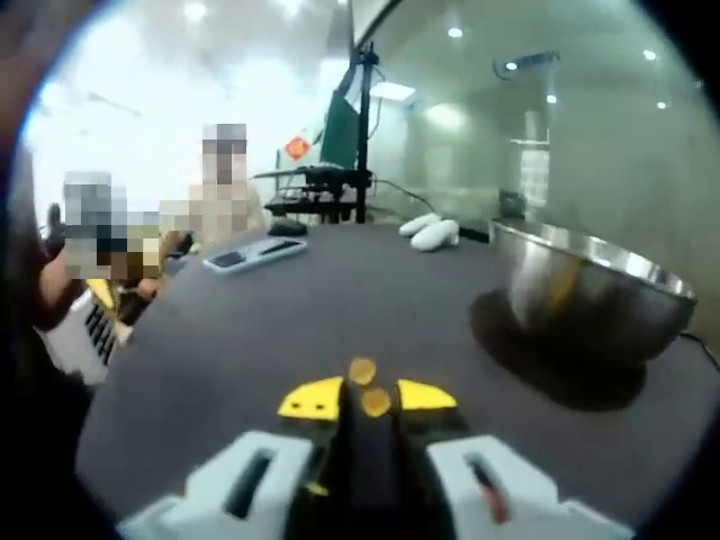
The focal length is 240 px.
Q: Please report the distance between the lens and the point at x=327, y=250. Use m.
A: 0.389 m
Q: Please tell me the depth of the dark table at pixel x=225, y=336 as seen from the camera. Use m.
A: 0.155 m
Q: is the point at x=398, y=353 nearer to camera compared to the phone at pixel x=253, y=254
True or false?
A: True
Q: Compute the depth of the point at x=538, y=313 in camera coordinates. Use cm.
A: 11.2 cm
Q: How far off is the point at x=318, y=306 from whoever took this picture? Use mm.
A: 213 mm
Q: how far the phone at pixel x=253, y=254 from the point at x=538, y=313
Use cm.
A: 34.9 cm
